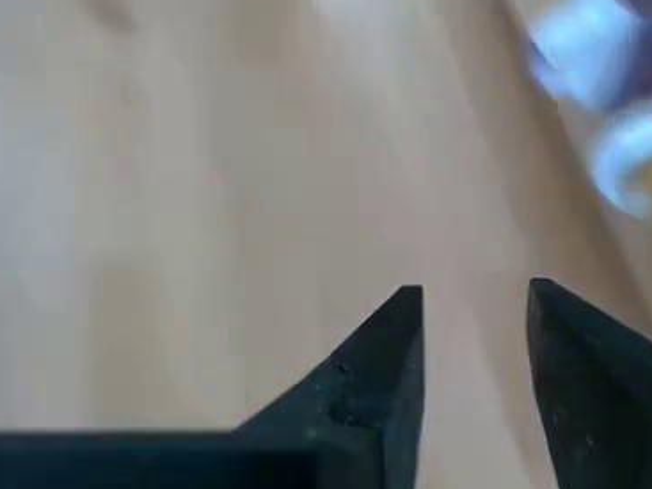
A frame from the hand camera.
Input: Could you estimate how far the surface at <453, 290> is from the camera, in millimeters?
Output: 342 millimeters.
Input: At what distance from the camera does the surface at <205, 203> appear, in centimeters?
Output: 38.3 centimeters.
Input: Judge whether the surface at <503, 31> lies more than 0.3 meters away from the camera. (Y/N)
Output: Y.
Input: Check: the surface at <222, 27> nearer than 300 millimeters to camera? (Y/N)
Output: N.
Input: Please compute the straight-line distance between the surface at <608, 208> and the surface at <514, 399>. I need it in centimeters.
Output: 12.1 centimeters.
